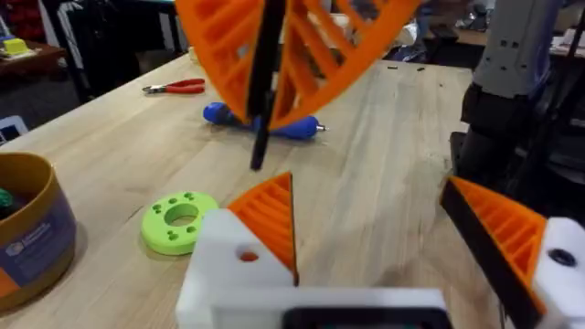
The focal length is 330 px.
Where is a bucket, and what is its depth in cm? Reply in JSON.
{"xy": [37, 228], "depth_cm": 28.8}
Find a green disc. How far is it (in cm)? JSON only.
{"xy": [179, 219], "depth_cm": 39.9}
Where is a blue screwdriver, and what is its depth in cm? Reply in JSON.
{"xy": [220, 115], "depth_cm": 58.4}
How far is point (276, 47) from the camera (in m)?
0.128
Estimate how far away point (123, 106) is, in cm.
67.1
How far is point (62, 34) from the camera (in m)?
2.357
